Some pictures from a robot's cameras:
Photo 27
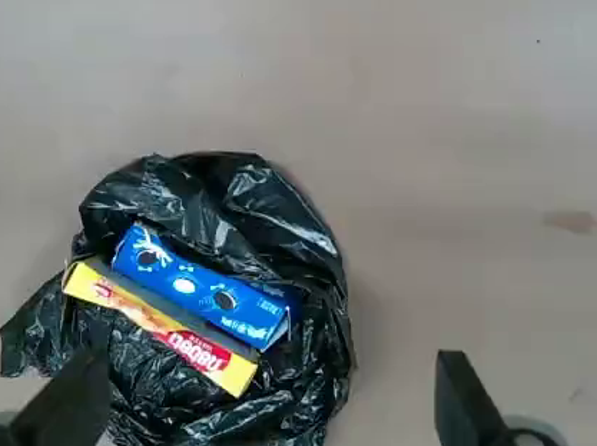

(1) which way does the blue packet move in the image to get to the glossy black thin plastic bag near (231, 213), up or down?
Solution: up
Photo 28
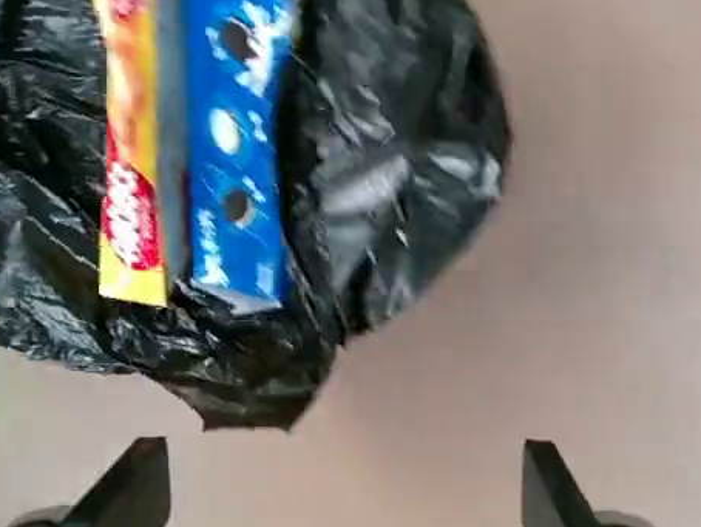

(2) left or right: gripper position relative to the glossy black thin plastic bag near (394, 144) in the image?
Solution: left
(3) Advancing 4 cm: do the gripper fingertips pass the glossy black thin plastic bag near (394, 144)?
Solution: nope
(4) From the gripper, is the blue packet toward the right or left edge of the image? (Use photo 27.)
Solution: left
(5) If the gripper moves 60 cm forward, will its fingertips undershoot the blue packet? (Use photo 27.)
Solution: nope
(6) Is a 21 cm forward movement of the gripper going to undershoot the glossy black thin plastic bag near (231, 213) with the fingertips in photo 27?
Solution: yep
